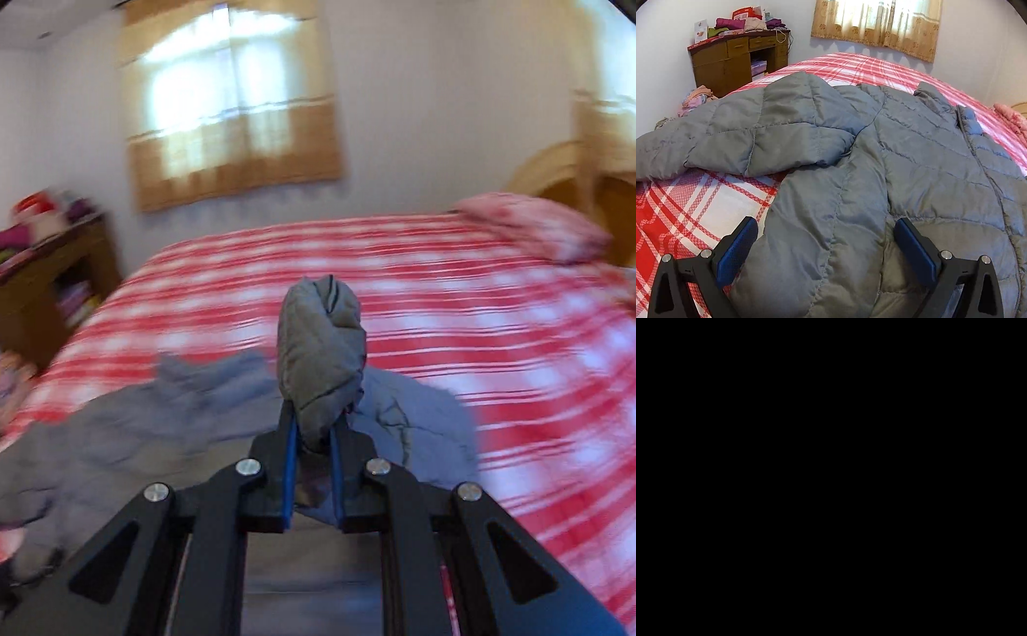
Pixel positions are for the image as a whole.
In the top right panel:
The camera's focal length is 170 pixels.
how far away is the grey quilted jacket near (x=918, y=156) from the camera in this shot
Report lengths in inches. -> 6.5 inches
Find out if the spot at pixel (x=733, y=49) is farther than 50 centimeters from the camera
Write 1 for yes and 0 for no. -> 1
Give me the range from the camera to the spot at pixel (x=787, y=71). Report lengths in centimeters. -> 39.8 centimeters
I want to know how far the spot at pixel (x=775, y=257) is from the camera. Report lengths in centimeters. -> 7.6 centimeters
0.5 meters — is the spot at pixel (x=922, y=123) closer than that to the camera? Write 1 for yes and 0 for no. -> 1
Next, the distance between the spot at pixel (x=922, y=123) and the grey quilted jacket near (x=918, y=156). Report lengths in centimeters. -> 9.3 centimeters
